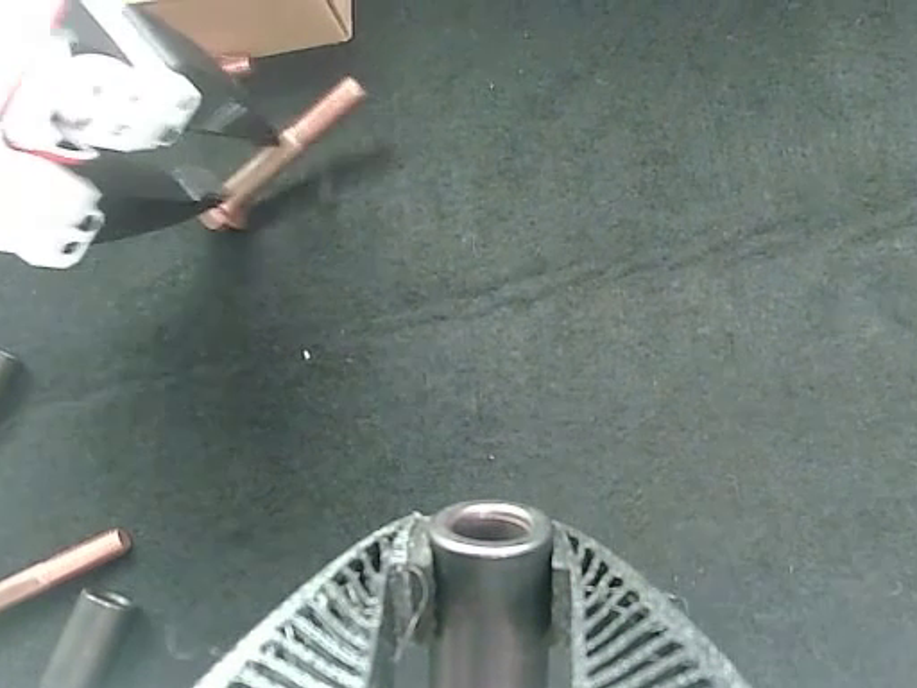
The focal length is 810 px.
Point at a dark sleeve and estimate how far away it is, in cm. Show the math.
Pixel: (488, 627)
Edges: (436, 633), (550, 633)
Size in pixels = 550 - 436 = 114 px
Actual size ~ 1.8 cm
Depth = focal length * actual size / size in pixels = 810 * 1.8 / 114 = 12.8 cm
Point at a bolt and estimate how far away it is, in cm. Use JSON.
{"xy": [34, 581], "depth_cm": 26.7}
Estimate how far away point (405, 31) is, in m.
0.31
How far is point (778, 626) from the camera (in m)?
0.23
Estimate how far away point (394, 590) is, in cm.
11.9
